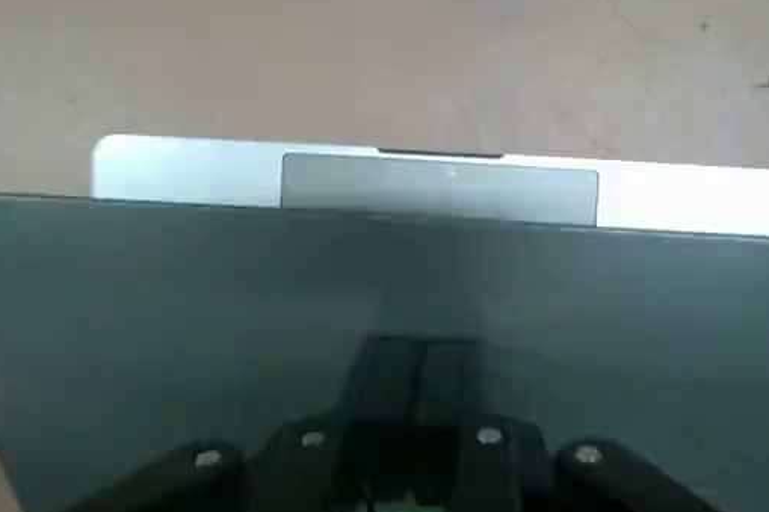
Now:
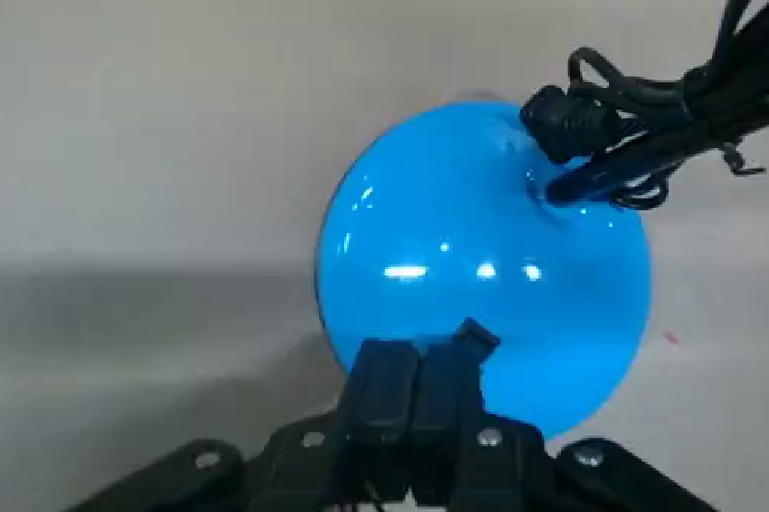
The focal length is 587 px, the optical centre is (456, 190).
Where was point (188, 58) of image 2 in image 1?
out of view
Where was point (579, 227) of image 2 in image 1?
out of view
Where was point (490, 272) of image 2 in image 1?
out of view
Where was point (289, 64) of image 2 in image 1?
out of view
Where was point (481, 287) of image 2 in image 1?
out of view
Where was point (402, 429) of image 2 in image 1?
on the gripper
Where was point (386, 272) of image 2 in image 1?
out of view
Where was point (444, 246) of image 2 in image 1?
out of view
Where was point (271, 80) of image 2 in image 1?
out of view
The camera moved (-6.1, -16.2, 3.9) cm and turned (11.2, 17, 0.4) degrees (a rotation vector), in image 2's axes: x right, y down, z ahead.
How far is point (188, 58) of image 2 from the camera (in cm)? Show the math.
In image 1: out of view, so can't triangulate
Depth ~ 22.8 cm
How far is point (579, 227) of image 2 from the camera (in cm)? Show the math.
In image 1: out of view, so can't triangulate
Depth ~ 24.9 cm
